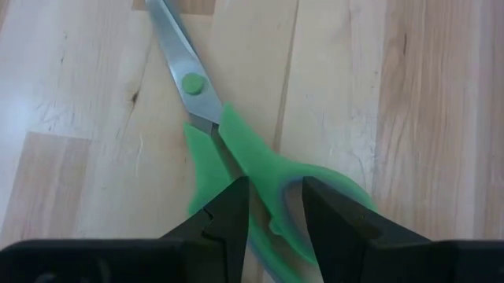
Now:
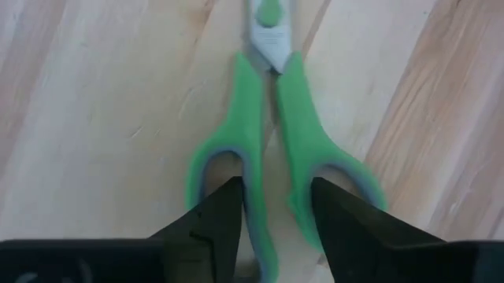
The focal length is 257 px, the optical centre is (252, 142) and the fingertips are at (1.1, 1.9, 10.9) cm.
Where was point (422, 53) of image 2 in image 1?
[388, 108]
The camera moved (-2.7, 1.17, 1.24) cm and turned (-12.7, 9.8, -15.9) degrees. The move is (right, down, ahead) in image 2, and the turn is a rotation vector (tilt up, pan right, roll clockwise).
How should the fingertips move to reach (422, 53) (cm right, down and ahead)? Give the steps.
Same point in image 1: (388, 108)
Lens distortion: small
Corrected for the turn = (388, 108) rotated by (12.7, -9.8, 15.9) degrees = (352, 85)
Parallax in x = 352 - 422 = -70 px
Pixels from centre = 352 - 252 = 100 px
Depth = (focal length * move right - pixels from centre * move ahead) / parallax = (257 * (-2.7) - 100 * 1.24) / (-70) = (-693.9 - 124) / (-70) = -817.9 / (-70) = 11.7 cm
Right of the camera ~ 7.9 cm
Down from the camera ~ -4.1 cm
From the fingertips = (right, down, depth) - fingertips = (7.9, -4.1, 11.7) - (1.1, 1.9, 10.9) = (6.8, -6.0, 0.8) cm
If I closed now, would that point be between the fingertips? no
